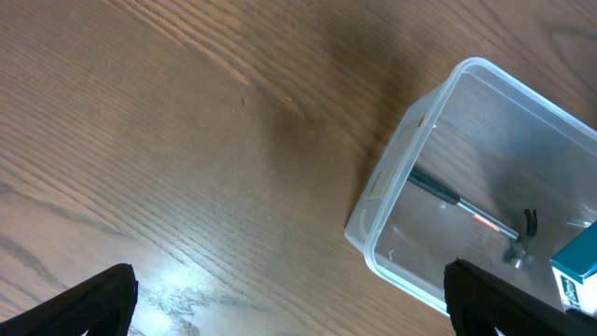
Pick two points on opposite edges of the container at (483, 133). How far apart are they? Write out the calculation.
Real size ~ 18.8 cm
Opposite edges: (430, 305), (546, 100)
Apparent size = sqrt((546 - 430)**2 + (305 - 100)**2) = 236 px
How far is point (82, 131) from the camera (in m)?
0.281
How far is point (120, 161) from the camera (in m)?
0.284
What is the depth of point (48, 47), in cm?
28.2
